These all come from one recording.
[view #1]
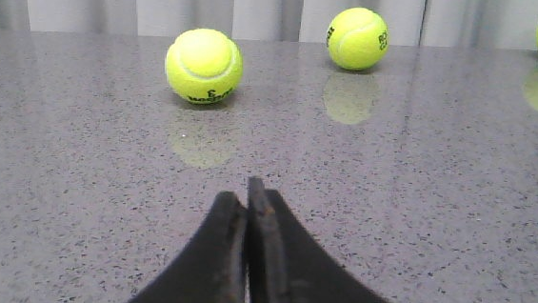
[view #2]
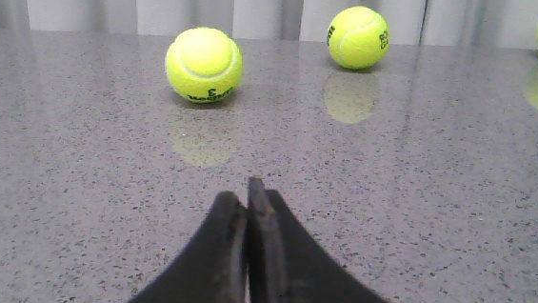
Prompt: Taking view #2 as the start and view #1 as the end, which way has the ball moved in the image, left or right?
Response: right

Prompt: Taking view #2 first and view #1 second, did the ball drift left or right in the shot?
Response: right

